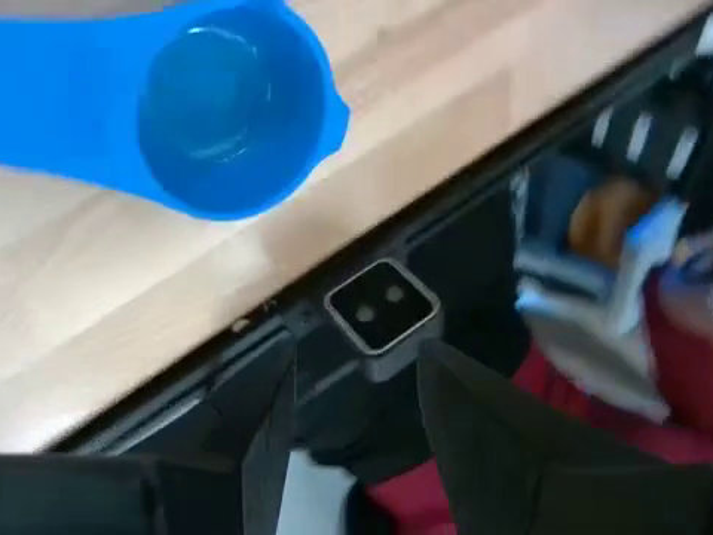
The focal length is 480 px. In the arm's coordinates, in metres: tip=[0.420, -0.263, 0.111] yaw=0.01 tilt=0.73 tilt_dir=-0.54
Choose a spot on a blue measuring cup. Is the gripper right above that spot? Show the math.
Blue measuring cup: pixel (173, 104)
Spot straight below the gripper: (207, 218)
Error right in the picture ≈ 0.006 m (as if seen from straight overhead; perspective puts the point's pixel left of the landing spot)
Error up in the picture ≈ 0.027 m
Picture right, in the arm's axes = (cos(yaw), sin(yaw)) = (cos(0.01), sin(0.01)) = (1.000, 0.010)
Picture up, in the arm's axes = (-sin(yaw), cos(yaw)) = (-0.010, 1.000)
Move = error right × picture right + error up × picture up = 0.006 × (1.000, 0.010) + 0.027 × (-0.010, 1.000) = (0.006, 0.027) m
Goal = tip + move = (0.420, -0.263) + (0.006, 0.027) = (0.426, -0.236) m
Distance to move = √(0.006² + 0.027²) = 0.028 m
Lined up (within 0.02 m)? 0.028 ≥ 0.02, so no
